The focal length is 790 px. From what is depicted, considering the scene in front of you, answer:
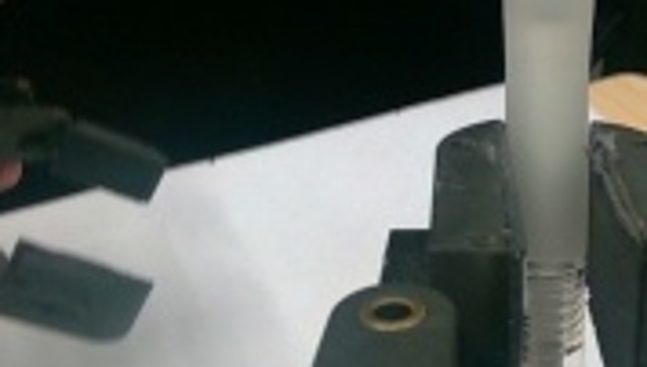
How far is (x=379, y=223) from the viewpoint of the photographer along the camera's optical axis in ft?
1.44

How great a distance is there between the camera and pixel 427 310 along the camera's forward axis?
71mm

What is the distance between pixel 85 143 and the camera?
13.73 inches

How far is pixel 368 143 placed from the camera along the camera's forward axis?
1.664 ft

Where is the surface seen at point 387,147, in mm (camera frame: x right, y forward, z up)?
(41, 500, 23)

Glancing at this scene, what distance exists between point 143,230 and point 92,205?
40 millimetres

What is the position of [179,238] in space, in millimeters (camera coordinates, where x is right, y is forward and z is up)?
(-73, 444, -28)

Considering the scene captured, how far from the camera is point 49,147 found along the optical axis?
1.124 feet

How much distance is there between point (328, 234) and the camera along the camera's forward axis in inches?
17.18

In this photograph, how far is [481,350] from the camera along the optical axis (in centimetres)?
7.7

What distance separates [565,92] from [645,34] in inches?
61.03

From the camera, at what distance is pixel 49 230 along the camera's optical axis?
459 millimetres

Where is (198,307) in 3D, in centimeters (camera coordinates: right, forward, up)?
(-5.7, 40.0, -5.9)

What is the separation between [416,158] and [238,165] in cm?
10.8

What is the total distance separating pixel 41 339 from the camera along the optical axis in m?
0.39
